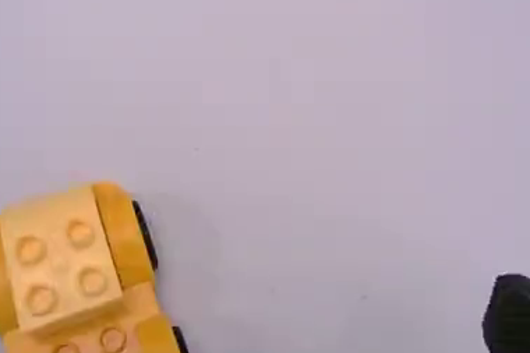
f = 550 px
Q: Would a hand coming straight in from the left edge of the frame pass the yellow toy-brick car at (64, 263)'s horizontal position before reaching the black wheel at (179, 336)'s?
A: yes
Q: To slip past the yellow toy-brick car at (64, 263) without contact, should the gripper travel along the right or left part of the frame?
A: right
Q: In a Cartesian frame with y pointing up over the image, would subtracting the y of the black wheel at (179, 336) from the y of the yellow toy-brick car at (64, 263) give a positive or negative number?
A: positive
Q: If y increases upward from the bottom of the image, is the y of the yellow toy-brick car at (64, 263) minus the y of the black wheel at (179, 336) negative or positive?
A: positive
